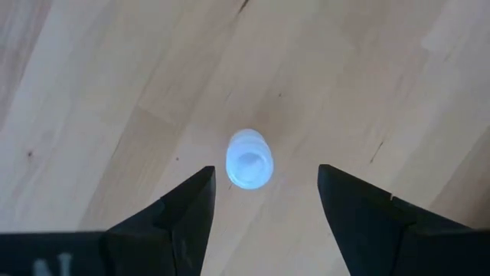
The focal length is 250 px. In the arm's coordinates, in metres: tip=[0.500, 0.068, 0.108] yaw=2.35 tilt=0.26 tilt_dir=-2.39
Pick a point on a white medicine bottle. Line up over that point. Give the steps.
White medicine bottle: at (249, 159)
Where the gripper would land: (260, 156)
Offset right in the picture ≈ -0.007 m
Offset up in the picture ≈ -0.001 m
Picture right, in the arm's axes = (cos(yaw), sin(yaw)) = (cos(2.35), sin(2.35)) = (-0.703, 0.711)
Picture up, in the arm's axes = (-sin(yaw), cos(yaw)) = (-0.711, -0.703)
Move = offset right × picture right + offset up × picture up = -0.007 × (-0.703, 0.711) + (-0.001) × (-0.711, -0.703) = (0.006, -0.004) m
Target = tip + move = (0.500, 0.068) + (0.006, -0.004) = (0.506, 0.064) m
Length of the move = √(0.006² + (-0.004)²) = 0.007 m
Already lined up (within 0.02 m)? 0.007 < 0.02, so yes
